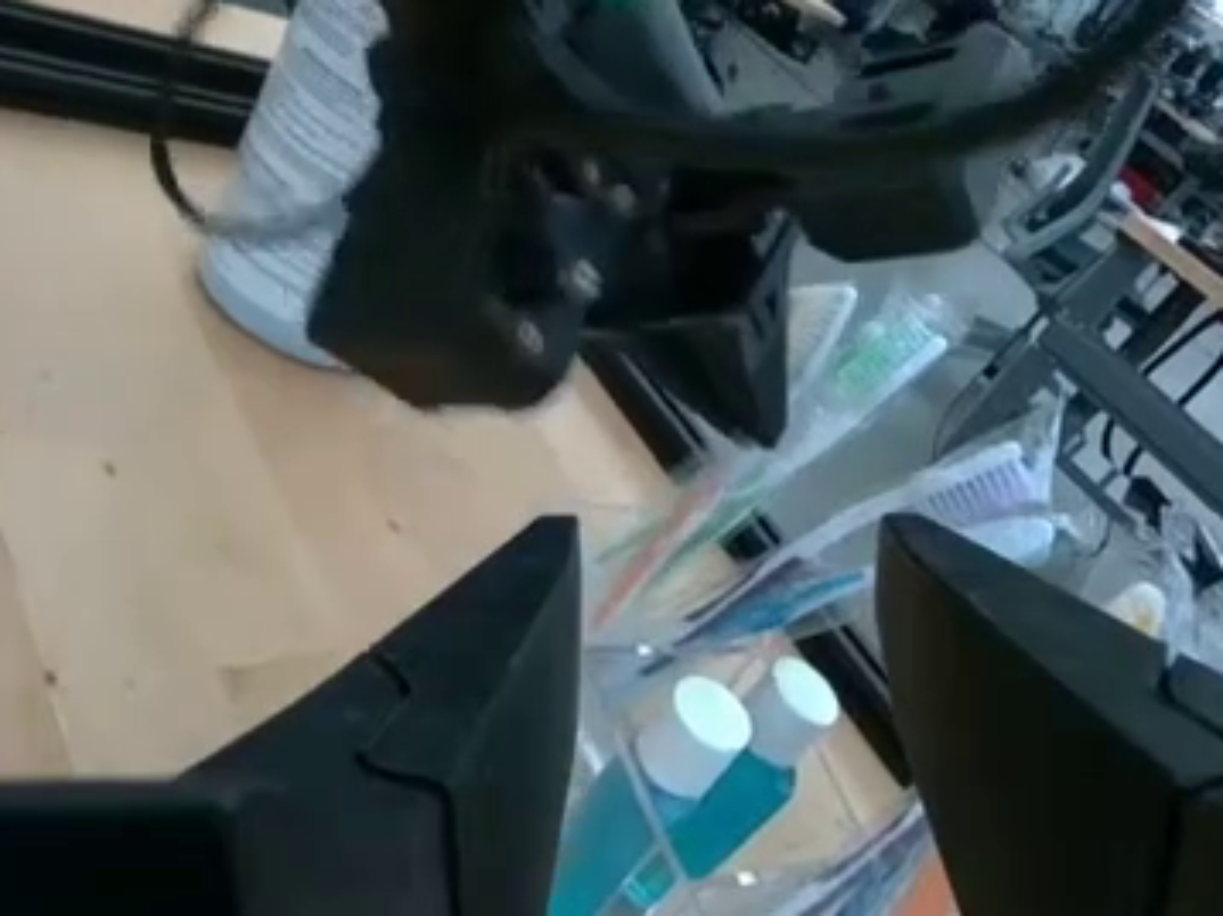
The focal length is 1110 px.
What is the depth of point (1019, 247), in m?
3.254
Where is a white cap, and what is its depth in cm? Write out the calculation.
Location: (695, 739)
Edge pixels: (654, 785), (730, 692)
Span in the image = √((730 − 654)² + (785 − 692)²) = 120 px
Real span ≈ 2.9 cm
Distance = focal length × real span ÷ span in the image = 1110 × 2.9 ÷ 120 = 26.8 cm
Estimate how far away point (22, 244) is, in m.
0.427
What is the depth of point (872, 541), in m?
0.309
